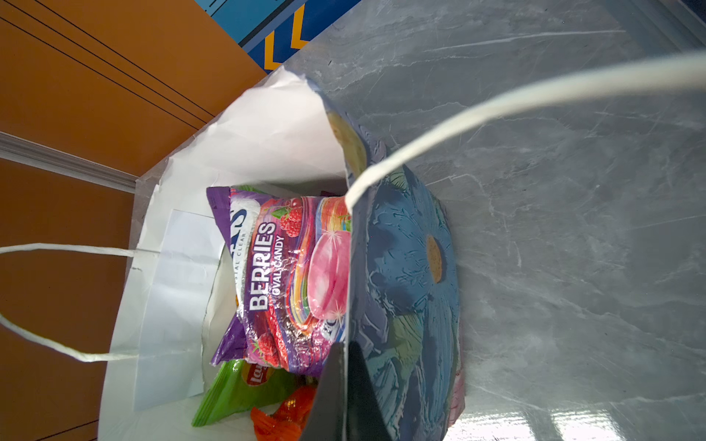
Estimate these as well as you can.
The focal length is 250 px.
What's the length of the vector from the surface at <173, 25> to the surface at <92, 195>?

I get 56.8 cm.

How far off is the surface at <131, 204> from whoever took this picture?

The surface at <131, 204> sits about 81.4 cm away.

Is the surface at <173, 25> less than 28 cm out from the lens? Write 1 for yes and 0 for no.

0

